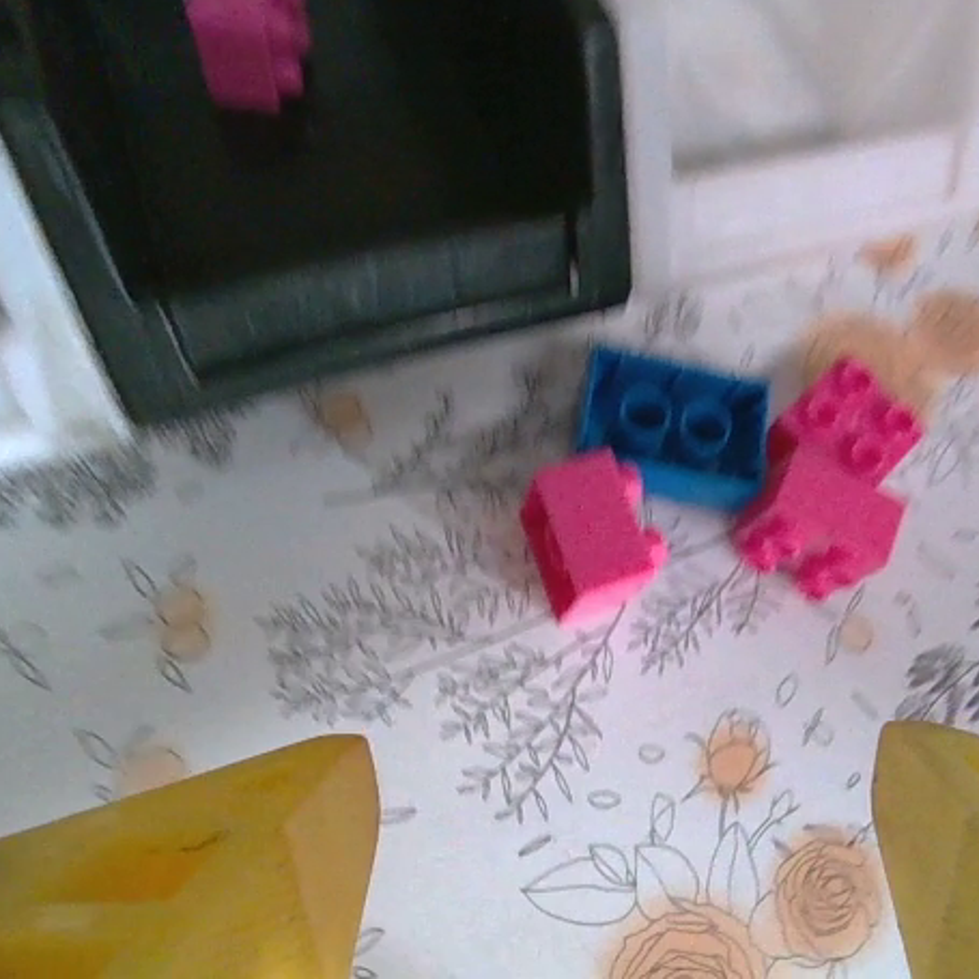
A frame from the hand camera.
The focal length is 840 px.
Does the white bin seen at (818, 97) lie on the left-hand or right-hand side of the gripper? right
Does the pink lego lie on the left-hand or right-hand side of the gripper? left
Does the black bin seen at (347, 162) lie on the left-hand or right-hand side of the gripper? left
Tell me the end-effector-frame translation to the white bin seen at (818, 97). right by 71 mm, up by 60 mm and forward by 252 mm
